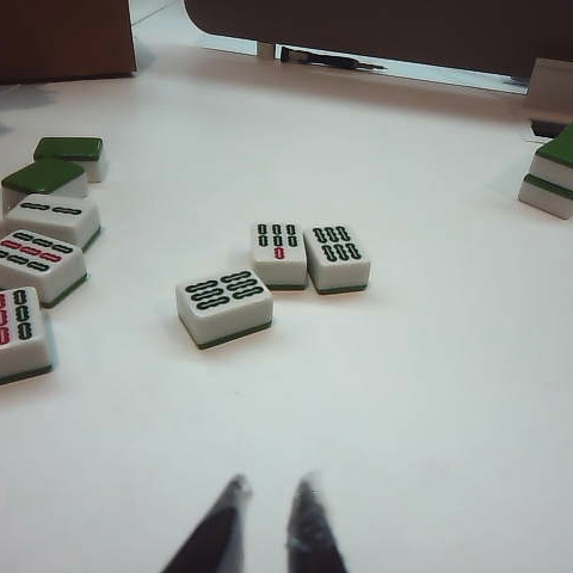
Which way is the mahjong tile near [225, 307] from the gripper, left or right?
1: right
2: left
2: left
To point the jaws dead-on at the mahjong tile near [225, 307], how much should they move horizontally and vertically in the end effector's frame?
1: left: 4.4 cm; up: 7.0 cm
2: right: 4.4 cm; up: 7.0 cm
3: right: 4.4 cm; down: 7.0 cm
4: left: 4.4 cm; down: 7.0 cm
4: left: 4.4 cm; down: 7.0 cm
